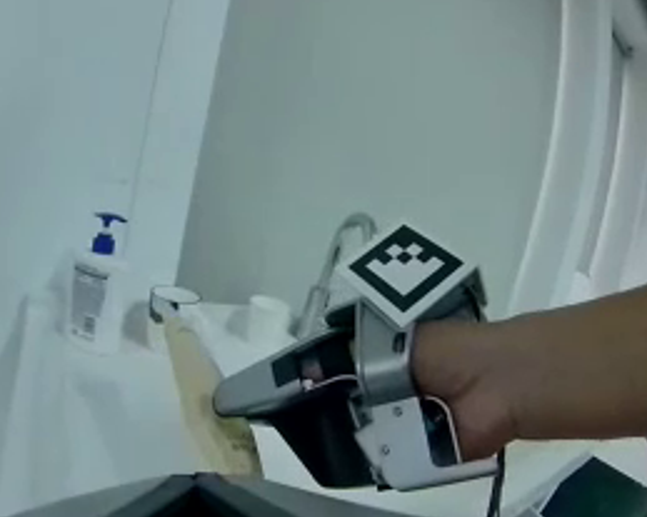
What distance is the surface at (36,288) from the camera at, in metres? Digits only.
0.466
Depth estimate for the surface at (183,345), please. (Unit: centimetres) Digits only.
29.3
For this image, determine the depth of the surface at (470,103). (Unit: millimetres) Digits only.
1255
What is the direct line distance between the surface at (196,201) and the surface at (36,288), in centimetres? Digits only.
37.9
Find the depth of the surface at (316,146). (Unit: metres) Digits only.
0.913
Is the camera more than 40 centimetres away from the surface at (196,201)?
Yes
